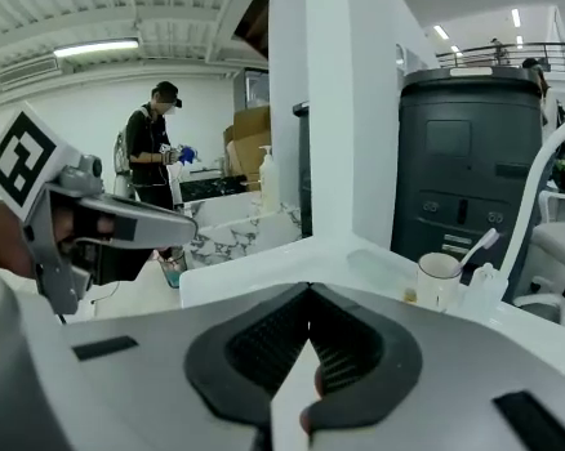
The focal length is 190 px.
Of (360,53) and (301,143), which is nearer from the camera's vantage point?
(360,53)

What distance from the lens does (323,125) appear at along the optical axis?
0.55 m

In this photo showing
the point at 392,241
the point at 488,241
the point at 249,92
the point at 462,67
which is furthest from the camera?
the point at 249,92

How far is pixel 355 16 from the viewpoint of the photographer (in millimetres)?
328

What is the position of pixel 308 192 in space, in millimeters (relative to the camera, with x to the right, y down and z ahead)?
(169, -212, 1238)

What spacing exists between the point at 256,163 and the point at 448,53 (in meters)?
5.36

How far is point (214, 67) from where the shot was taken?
281.9 centimetres

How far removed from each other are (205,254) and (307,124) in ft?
3.08

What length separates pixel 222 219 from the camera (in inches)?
43.48

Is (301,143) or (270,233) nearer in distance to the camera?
(270,233)

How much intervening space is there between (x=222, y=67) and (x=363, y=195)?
12.640ft

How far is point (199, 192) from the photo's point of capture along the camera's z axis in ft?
4.72

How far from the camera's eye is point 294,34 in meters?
1.01

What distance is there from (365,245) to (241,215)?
2.593ft

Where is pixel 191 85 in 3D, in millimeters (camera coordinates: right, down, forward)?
(-1838, -2552, 3013)

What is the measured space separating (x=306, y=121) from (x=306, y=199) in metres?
0.51

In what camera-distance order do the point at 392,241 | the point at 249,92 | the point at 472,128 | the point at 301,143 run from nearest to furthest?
1. the point at 472,128
2. the point at 392,241
3. the point at 301,143
4. the point at 249,92

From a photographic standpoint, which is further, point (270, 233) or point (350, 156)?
point (270, 233)

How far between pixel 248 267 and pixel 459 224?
2.298 feet

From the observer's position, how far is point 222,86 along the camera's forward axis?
3.24 metres

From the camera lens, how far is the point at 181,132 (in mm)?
3221

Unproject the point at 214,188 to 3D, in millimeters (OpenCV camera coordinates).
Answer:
(-532, -274, 1485)

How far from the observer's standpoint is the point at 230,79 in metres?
3.23
